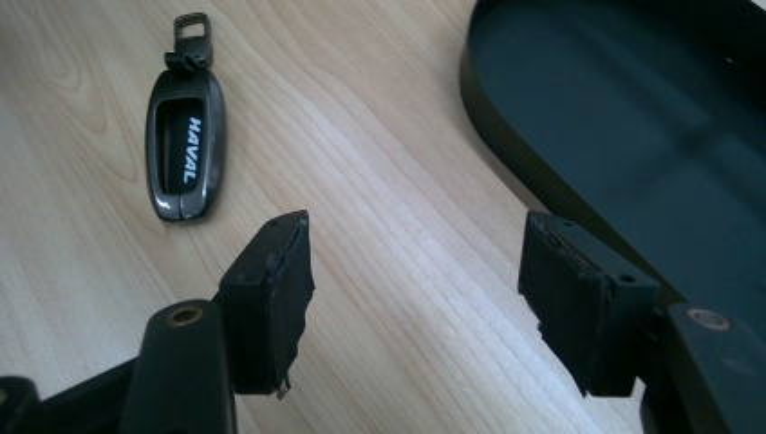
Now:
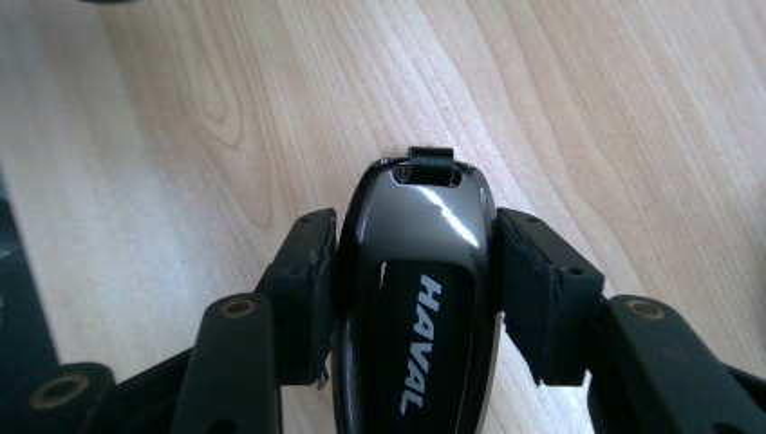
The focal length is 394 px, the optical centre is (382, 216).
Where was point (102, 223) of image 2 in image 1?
out of view
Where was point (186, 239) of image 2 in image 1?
[41, 153]
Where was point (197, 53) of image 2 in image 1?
[43, 40]
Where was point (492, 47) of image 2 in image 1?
out of view
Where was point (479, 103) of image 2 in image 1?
[242, 30]
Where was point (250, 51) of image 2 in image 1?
[82, 32]
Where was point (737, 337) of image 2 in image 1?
[434, 122]
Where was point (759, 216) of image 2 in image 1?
[432, 52]
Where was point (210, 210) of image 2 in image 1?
[59, 131]
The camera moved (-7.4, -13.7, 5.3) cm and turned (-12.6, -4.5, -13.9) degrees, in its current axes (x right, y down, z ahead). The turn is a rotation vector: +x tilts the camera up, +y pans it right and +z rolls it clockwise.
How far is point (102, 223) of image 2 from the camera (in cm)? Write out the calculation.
Same point in image 1: out of view, so can't triangulate
Depth: about 16.5 cm
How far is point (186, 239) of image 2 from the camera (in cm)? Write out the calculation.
Same point in image 1: (41, 153)
Lens distortion: small
Corrected for the turn = (41, 153) rotated by (12.6, 4.5, 13.9) degrees = (102, -13)
Parallax in y = -13 - 239 = -252 px
Pixels from centre = -13 - 216 = -229 px
Depth = (focal length * move down - pixels from centre * move ahead) / parallax = (394 * (-13.7) - (-229) * 5.3) / (-252) = (-5397.8 - (-1213.7)) / (-252) = -4184.1 / (-252) = 16.6 cm
